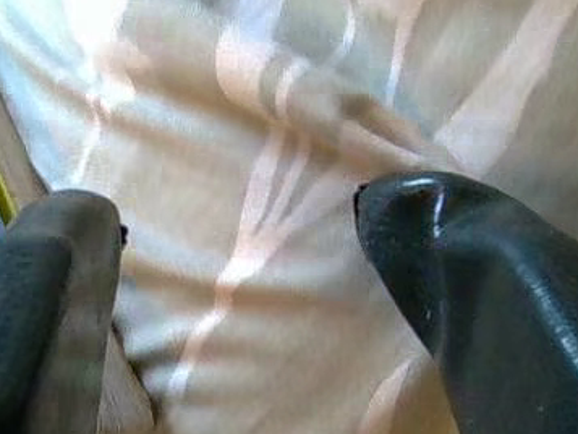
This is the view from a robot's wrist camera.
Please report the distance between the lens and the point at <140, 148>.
about 13.3cm
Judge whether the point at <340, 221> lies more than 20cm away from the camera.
no
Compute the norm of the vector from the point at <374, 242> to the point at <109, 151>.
about 7.0cm
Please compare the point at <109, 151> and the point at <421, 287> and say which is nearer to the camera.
the point at <421, 287>
